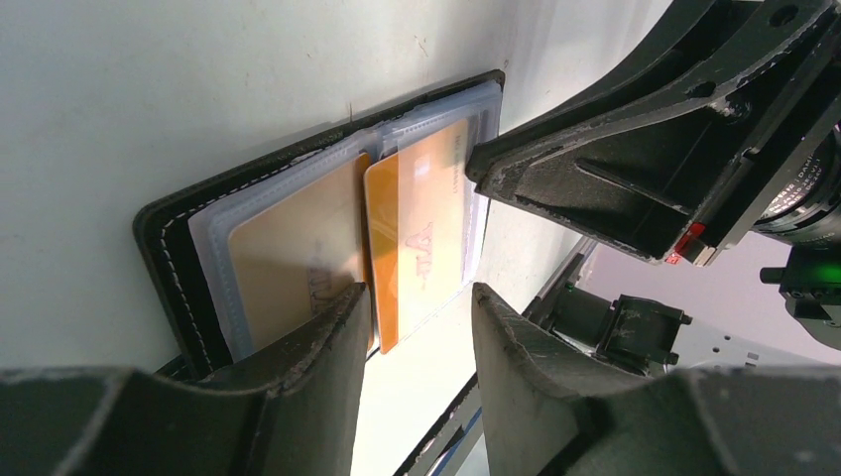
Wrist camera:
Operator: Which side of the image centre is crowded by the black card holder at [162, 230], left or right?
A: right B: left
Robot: B: left
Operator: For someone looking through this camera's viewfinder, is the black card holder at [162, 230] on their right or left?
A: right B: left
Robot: B: left
